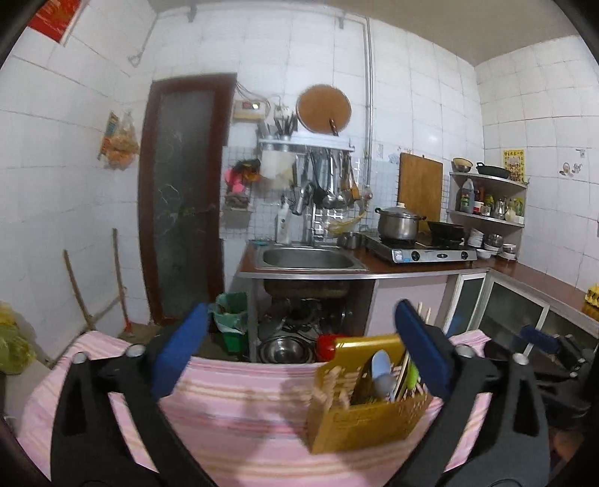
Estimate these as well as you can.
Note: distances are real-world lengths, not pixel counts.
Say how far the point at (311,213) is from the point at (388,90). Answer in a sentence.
The 3D distance between the point at (311,213) and the point at (388,90) comes to 1.13 m.
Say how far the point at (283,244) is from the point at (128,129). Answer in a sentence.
The 3D distance between the point at (283,244) and the point at (128,129) comes to 1.34 m.
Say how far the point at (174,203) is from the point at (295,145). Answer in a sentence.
The 3D distance between the point at (174,203) and the point at (295,145) comes to 0.89 m.
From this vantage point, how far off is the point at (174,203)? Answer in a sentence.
The camera is separated from the point at (174,203) by 1.39 m.
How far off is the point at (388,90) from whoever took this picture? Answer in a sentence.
The camera is separated from the point at (388,90) by 1.39 m.
